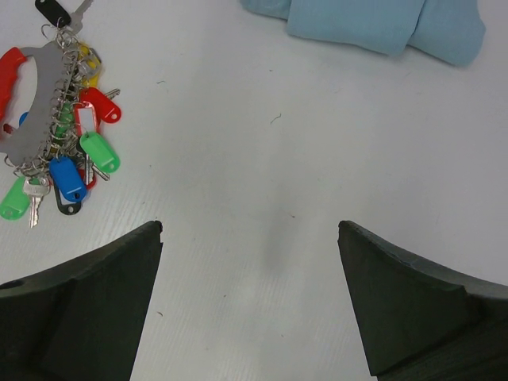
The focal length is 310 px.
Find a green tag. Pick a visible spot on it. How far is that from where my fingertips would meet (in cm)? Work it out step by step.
Where the fingertips would meet: at (250, 226), depth ~ 14.9 cm
Green tag: at (14, 205), depth ~ 30.9 cm
Ahead = object depth - fingertip depth = 30.9 - 14.9 = 16.0 cm
Right of the fingertips ~ -23.9 cm
Down from the fingertips ~ -0.2 cm
Distance = sqrt(ahead**2 + right**2 + down**2) = sqrt(16.0**2 + (-23.9)**2 + (-0.2)**2) = 28.8 cm
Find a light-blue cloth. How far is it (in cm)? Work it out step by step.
Location: (445, 28)
Opposite edges: (289, 32), (484, 32)
Apparent span = 484 - 289 = 195 px
Physical span ~ 22.1 cm
Depth = focal length * physical span / apparent span = 310 * 22.1 / 195 = 35.1 cm
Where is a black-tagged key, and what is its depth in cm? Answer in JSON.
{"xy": [60, 15], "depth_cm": 34.4}
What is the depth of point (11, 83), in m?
0.327
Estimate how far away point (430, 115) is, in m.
0.361
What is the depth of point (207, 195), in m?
0.328
